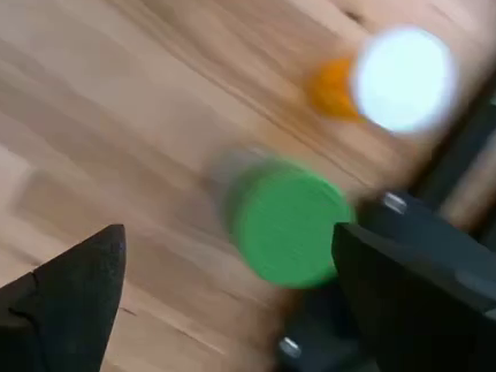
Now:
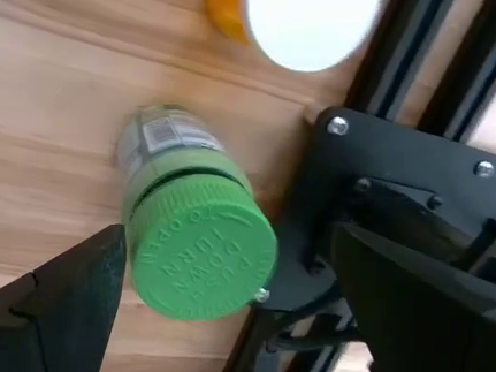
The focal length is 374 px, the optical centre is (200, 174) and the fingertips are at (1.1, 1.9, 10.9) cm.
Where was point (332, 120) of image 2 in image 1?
[386, 195]
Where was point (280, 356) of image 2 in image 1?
out of view
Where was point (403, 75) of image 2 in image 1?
[452, 186]
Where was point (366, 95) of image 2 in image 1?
[419, 189]
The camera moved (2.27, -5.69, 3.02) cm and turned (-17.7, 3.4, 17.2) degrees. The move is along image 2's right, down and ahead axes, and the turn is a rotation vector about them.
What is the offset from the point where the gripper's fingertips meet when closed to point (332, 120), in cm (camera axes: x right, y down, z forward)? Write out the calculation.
Same point in image 1: (386, 195)
Lens distortion: small
With the camera's turn undone = (386, 195) rotated by (17.7, -3.4, -17.2) degrees = (349, 25)
Parallax in y = 25 - 120 = -95 px
Pixels from centre = 25 - 174 = -149 px
Depth = (focal length * move down - pixels from centre * move ahead) / parallax = (374 * (-5.69) - (-149) * 3.02) / (-95) = (-2128.06 - (-449.98)) / (-95) = -1678.08 / (-95) = 17.7 cm
Right of the camera = (x - centre x) * depth / focal length = (332 - 200) * 17.7 / 374 = 6.2 cm
Down from the camera = (y - centre y) * depth / focal length = (120 - 174) * 17.7 / 374 = -2.6 cm
Offset = (right, down, depth) - fingertips = (6.2, -2.6, 17.7) - (1.1, 1.9, 10.9) = (5.1, -4.5, 6.8) cm
Between the fingers? no
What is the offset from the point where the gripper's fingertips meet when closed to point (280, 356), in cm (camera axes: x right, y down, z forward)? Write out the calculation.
Same point in image 1: out of view, so can't triangulate
Depth ≈ 24.9 cm
Right of the camera = (x - centre x) * depth / focal length = (280 - 200) * 24.9 / 374 = 5.3 cm
Down from the camera = (y - centre y) * depth / focal length = (356 - 174) * 24.9 / 374 = 12.1 cm
Offset = (right, down, depth) - fingertips = (5.3, 12.1, 24.9) - (1.1, 1.9, 10.9) = (4.2, 10.2, 14.0) cm
Between the fingers? no
